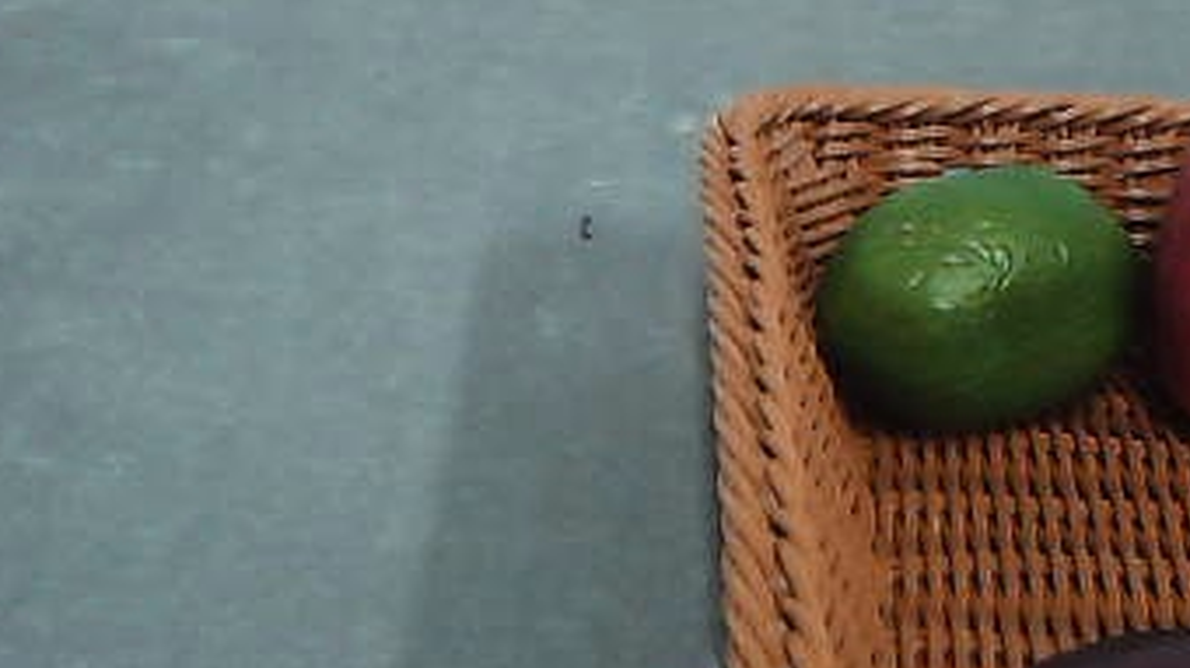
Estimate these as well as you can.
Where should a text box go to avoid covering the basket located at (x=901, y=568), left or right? left
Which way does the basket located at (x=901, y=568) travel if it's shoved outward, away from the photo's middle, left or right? right
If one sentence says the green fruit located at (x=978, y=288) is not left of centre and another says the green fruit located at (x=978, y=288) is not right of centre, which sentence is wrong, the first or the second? the second
